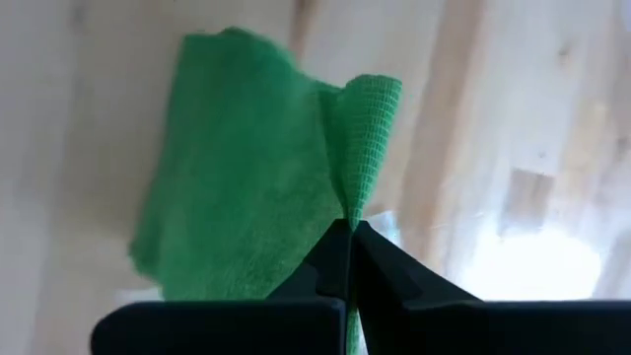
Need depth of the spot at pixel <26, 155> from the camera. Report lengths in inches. 5.4
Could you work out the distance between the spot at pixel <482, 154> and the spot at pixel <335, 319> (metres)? 0.215
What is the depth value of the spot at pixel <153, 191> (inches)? 6.1
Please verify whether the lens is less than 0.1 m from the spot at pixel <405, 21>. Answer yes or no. no
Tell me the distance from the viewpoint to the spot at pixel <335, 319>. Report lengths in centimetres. 3.6
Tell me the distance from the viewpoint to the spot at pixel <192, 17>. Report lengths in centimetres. 15.2
